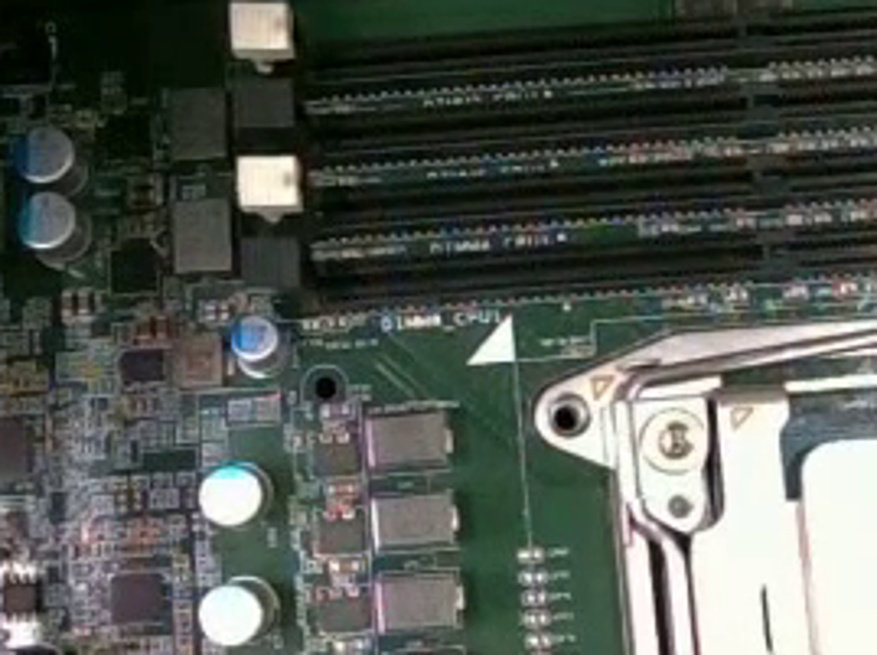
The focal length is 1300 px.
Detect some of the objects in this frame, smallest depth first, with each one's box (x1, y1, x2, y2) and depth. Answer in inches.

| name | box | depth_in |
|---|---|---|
| cylindrical capacitor | [199, 577, 277, 648] | 6.3 |
| cylindrical capacitor | [196, 463, 271, 528] | 6.4 |
| cylindrical capacitor | [228, 313, 287, 378] | 6.5 |
| cylindrical capacitor | [20, 189, 91, 270] | 6.6 |
| cylindrical capacitor | [13, 124, 88, 196] | 6.7 |

